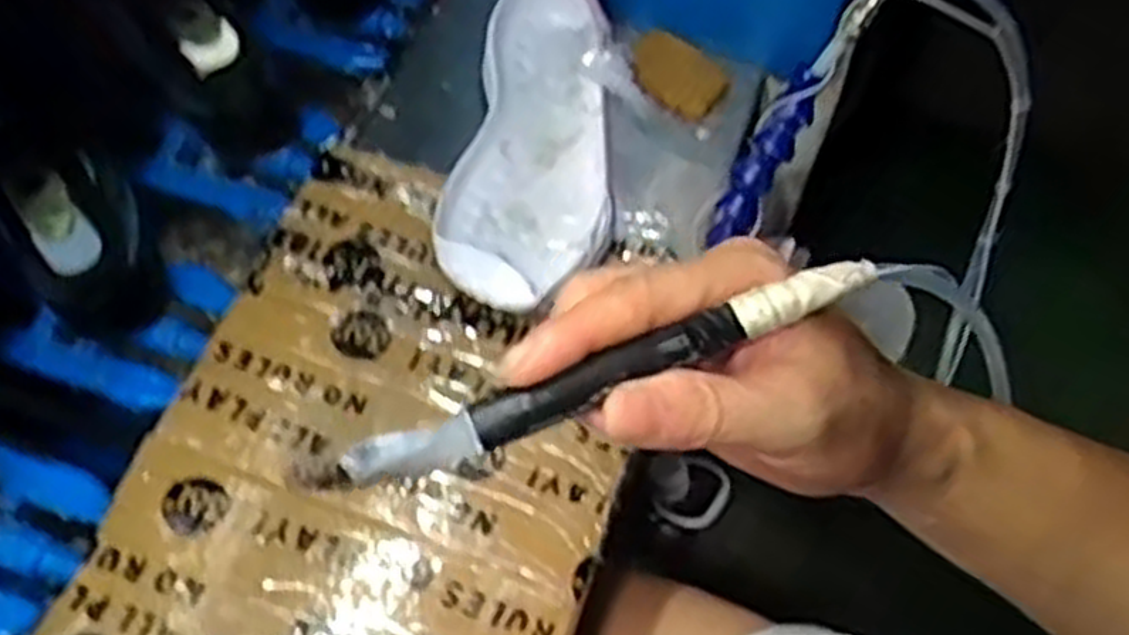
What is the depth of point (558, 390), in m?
0.31
